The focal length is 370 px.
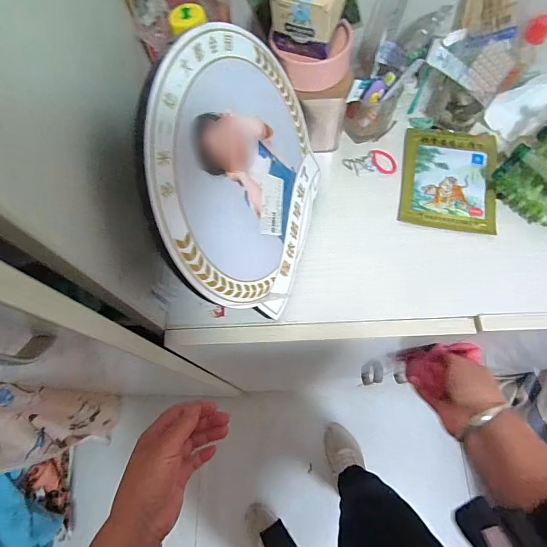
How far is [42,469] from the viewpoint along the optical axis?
0.94 metres

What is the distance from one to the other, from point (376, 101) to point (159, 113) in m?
0.29

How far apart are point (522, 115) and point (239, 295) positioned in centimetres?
45.5

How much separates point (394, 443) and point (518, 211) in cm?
90.4

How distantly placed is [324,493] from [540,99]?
39.75 inches

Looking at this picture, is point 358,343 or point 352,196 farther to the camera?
point 358,343

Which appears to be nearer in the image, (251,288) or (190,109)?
(190,109)

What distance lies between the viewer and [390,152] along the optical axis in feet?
1.59

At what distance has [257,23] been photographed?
0.41 metres

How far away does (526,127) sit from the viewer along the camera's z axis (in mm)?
470

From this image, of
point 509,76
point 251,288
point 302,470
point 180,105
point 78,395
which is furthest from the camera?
point 302,470

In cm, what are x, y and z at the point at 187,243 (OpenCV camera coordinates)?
(-6.6, -2.3, 28.0)

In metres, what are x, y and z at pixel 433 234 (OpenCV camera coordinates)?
(0.192, -0.047, 0.443)

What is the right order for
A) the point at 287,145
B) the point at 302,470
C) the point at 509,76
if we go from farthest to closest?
the point at 302,470 → the point at 509,76 → the point at 287,145

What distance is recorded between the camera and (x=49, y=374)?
0.86m

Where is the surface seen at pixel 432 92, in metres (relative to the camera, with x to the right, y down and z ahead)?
(0.208, -0.236, 0.482)

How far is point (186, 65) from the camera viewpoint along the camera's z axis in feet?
0.88

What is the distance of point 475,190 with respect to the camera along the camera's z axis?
45.7cm

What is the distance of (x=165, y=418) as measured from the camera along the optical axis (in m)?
0.40

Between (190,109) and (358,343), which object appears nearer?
(190,109)

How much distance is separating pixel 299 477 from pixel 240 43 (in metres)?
1.10

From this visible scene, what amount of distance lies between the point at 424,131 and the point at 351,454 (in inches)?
35.49

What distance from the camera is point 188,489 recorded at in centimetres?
105.5
